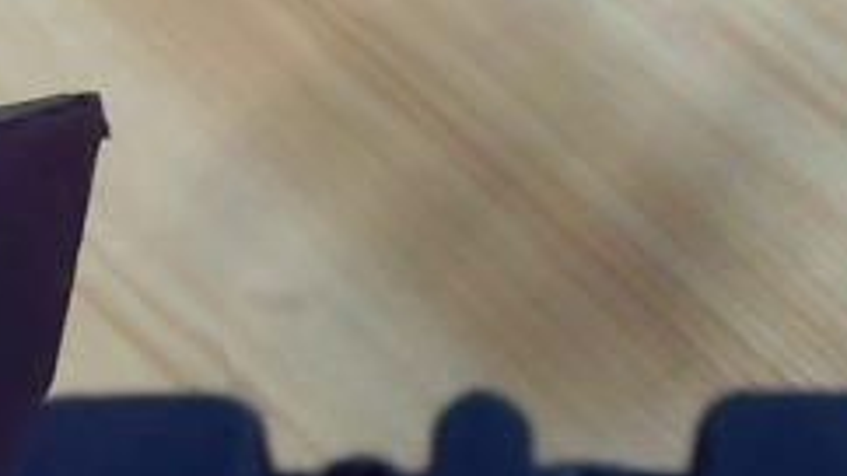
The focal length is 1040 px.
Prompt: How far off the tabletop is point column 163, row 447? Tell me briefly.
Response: It's 18.1cm up.

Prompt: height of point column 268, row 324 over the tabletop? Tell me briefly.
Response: It's 0.0cm up.

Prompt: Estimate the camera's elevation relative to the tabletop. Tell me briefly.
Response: It's 23.9cm up.

